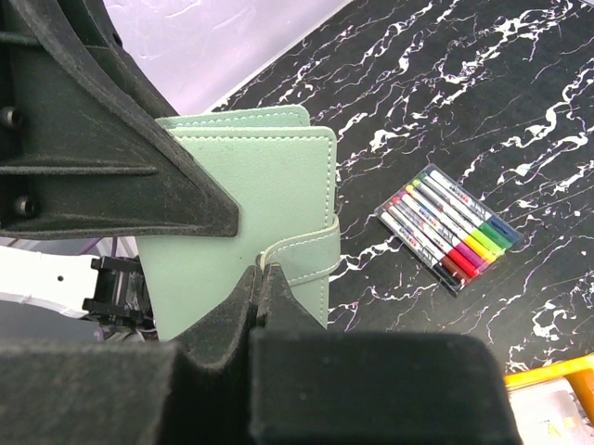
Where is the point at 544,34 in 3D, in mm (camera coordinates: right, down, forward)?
(354, -269, 584)

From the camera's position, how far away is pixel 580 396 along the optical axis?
387 millimetres

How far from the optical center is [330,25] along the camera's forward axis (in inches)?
27.83

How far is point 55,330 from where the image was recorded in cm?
61.8

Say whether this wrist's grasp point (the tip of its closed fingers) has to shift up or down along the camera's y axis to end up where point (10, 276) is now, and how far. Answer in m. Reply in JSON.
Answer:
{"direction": "down", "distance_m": 0.036}

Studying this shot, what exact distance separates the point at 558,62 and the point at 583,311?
0.343 meters

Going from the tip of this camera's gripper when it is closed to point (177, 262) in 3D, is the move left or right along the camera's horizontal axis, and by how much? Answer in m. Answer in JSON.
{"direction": "left", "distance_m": 0.036}

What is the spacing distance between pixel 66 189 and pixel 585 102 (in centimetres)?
61.6

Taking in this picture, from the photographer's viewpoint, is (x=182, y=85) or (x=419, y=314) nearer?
(x=419, y=314)

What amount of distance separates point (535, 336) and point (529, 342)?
0.010 meters

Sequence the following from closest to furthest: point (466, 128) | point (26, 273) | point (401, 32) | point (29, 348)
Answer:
point (29, 348) < point (26, 273) < point (466, 128) < point (401, 32)

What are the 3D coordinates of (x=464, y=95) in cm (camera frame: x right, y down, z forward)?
(23.9, -18.2, 58.1)

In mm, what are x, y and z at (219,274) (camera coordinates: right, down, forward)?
(-32, 21, 163)

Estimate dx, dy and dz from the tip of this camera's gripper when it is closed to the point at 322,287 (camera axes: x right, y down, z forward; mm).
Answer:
(23, 8, 19)

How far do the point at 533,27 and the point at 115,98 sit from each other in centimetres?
66.4

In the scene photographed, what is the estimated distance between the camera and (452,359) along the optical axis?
3.2 cm

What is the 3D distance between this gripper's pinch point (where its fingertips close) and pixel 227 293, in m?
0.027

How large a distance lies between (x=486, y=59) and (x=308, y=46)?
287 mm

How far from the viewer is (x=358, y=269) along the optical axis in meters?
0.523

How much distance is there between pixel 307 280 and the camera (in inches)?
6.43

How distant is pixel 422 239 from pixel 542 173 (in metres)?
0.171

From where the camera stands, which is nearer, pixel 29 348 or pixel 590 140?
pixel 29 348

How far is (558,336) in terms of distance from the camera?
0.435 m

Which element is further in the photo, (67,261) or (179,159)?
(67,261)

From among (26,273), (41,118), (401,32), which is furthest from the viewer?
(401,32)

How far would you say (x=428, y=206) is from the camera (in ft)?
1.703

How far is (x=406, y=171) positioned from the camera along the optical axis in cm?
55.8
